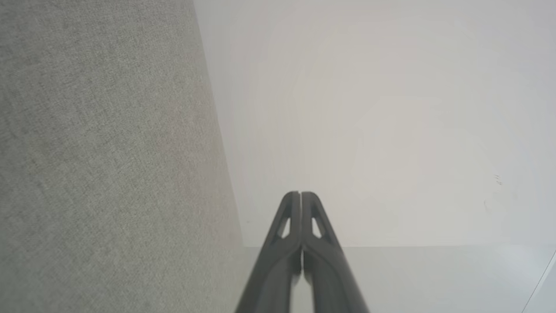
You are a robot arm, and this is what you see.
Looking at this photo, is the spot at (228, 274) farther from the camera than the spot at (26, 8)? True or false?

true

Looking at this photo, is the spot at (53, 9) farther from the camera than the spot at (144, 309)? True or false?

false

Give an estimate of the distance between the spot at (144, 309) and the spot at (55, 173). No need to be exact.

5 inches

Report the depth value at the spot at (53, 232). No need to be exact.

6 inches

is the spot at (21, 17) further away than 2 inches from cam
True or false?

true

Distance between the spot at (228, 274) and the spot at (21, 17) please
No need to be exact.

16 inches

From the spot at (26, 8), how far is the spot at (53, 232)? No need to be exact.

5 inches

